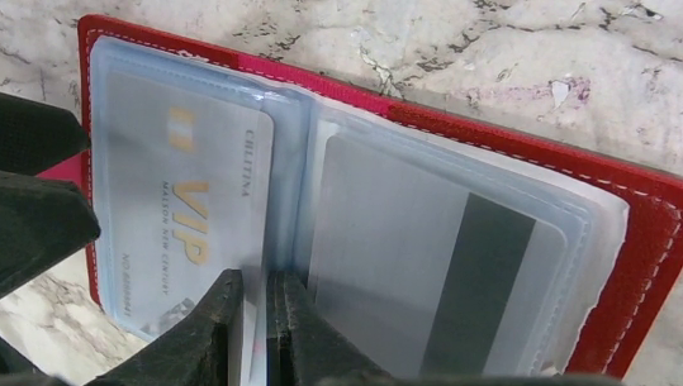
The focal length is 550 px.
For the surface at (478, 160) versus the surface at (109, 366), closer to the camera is the surface at (478, 160).
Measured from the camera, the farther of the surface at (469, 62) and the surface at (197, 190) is the surface at (197, 190).
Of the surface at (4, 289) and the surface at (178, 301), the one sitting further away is the surface at (178, 301).
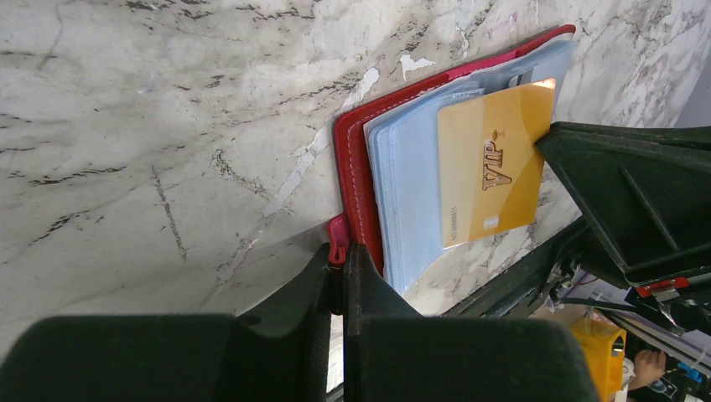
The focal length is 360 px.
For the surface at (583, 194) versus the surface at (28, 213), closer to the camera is the surface at (28, 213).
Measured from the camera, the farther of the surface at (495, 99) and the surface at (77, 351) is the surface at (495, 99).
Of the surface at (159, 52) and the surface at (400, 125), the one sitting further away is the surface at (400, 125).
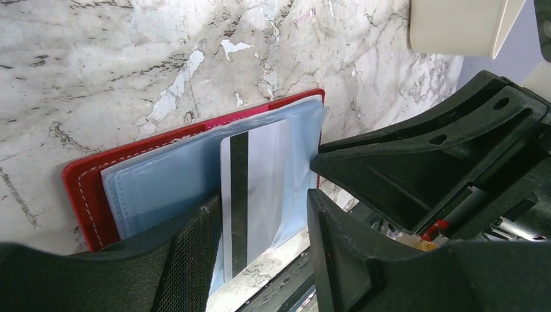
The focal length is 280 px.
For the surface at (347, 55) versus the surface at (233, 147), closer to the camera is the surface at (233, 147).
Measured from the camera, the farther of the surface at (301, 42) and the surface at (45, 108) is the surface at (301, 42).
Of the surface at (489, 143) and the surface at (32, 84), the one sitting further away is the surface at (489, 143).
